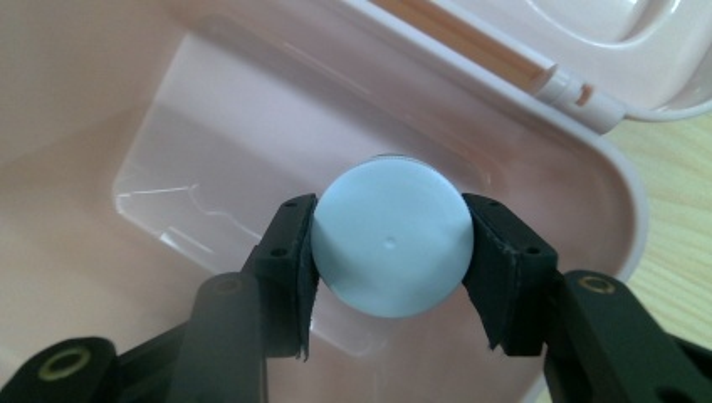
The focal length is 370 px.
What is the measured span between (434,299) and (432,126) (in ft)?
0.468

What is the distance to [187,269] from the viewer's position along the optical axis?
0.750 ft

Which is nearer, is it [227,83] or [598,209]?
[598,209]

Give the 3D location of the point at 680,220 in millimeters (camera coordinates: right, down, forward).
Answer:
(189, 11, 210)

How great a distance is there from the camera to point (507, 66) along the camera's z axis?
0.100 meters

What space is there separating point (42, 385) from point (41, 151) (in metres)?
0.185

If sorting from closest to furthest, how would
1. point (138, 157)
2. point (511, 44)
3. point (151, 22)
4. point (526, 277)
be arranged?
point (526, 277)
point (511, 44)
point (151, 22)
point (138, 157)

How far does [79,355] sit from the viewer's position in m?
0.054

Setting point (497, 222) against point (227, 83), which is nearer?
point (497, 222)

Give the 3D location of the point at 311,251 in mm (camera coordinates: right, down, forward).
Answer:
(-11, 12, 90)

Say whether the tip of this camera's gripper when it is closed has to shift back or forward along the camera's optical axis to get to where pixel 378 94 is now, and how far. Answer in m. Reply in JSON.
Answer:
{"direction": "forward", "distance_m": 0.101}

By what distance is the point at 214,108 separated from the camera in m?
0.223

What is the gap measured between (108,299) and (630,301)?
201 millimetres

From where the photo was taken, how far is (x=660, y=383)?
47 mm

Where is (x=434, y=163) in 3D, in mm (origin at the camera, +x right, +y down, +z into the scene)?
(46, -22, 216)

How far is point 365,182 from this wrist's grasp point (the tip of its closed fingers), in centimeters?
2.8

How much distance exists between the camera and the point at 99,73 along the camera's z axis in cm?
18.9

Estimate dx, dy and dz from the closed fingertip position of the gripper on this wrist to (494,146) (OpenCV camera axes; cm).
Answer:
(7.1, -3.8, 9.7)

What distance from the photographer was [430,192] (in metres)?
0.087

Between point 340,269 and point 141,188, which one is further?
point 141,188

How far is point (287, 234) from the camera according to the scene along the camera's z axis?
0.082 metres

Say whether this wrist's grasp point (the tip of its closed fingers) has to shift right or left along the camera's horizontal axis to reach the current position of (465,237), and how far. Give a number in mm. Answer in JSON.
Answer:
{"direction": "right", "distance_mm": 18}

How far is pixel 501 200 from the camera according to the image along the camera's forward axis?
0.210 meters

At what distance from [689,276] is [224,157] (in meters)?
0.288

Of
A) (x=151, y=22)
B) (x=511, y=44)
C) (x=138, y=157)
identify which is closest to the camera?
(x=511, y=44)

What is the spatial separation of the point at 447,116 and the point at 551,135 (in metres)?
0.113

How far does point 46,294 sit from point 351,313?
15.5 cm
